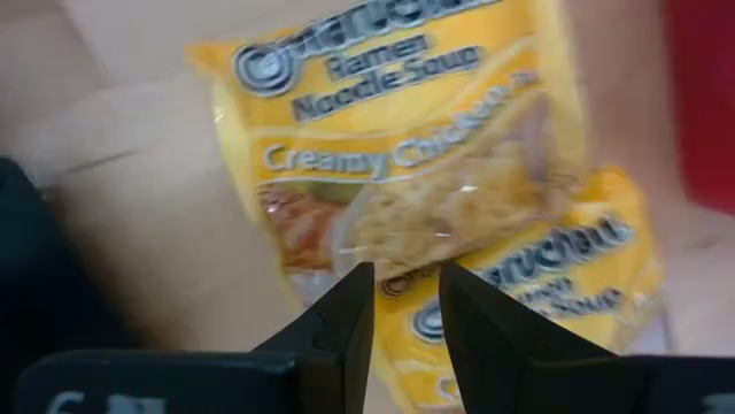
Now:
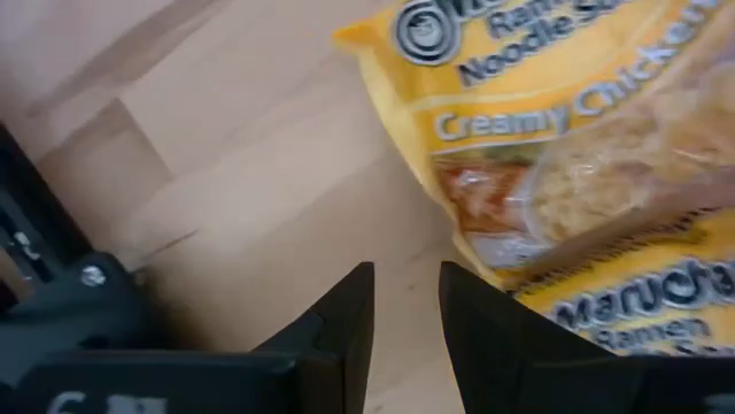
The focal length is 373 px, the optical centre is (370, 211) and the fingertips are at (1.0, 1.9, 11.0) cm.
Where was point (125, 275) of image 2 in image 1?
[34, 186]
